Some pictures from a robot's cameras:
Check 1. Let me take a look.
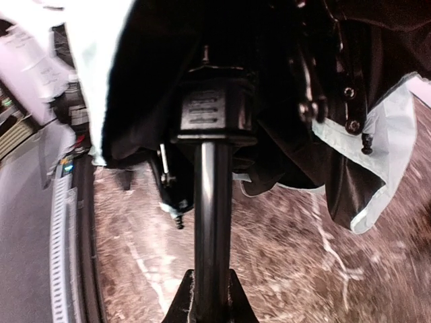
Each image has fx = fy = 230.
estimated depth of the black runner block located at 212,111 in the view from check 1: 5.5 cm
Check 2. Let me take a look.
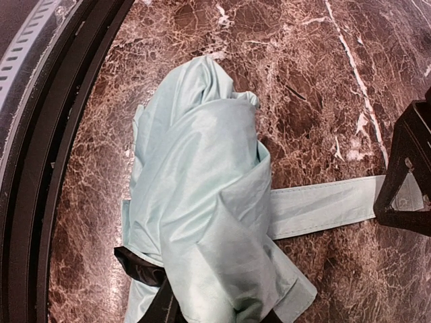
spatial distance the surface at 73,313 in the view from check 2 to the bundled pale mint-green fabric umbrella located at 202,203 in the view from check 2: 12.7 cm
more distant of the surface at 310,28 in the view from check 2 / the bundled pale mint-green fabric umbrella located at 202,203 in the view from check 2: The surface at 310,28 in the view from check 2
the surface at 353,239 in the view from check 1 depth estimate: 25.1 cm
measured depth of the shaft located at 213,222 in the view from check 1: 5.7 cm
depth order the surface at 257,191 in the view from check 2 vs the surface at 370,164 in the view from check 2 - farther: The surface at 370,164 in the view from check 2
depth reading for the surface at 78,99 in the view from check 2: 14.3 cm
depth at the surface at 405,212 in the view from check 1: 24.3 cm
